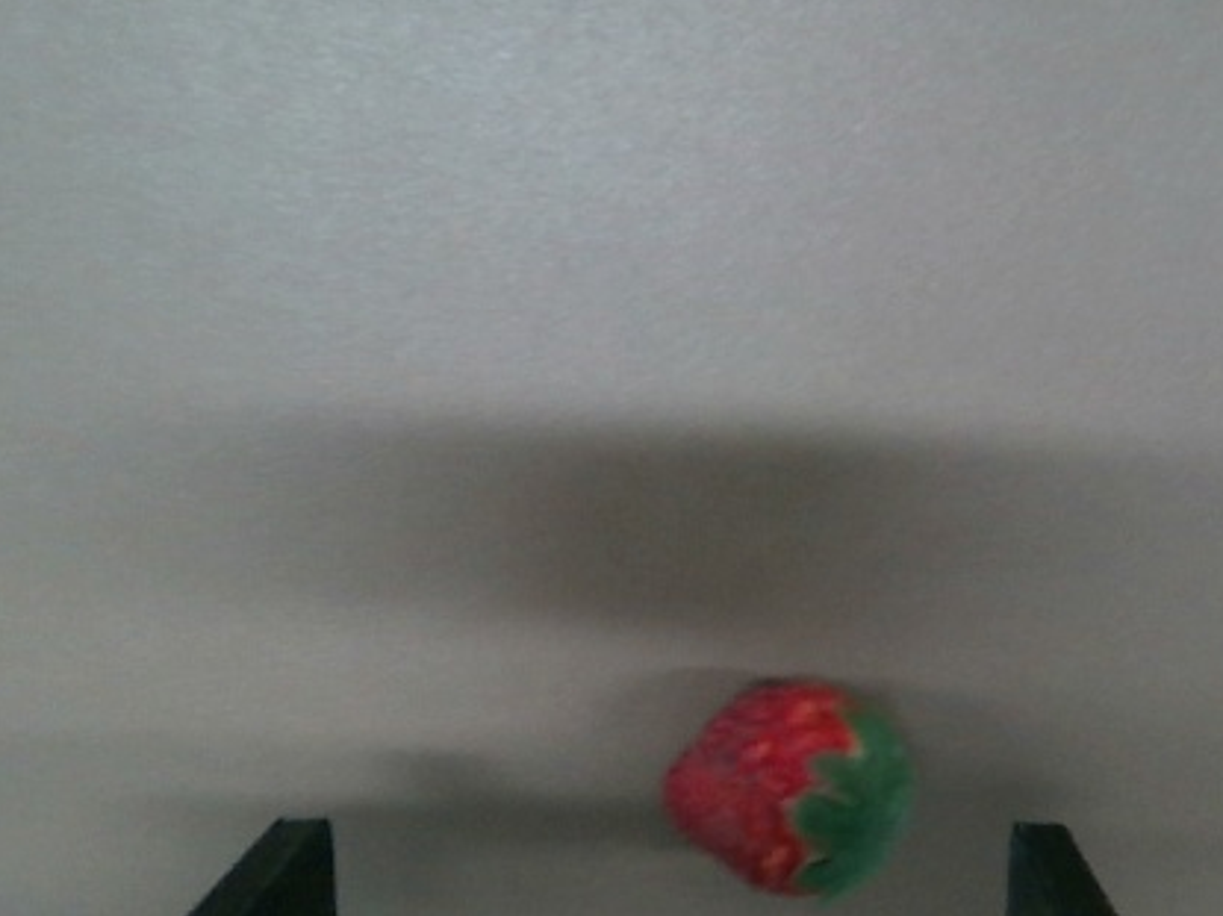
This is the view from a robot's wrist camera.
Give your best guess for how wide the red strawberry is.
Approximately 1.4 inches.
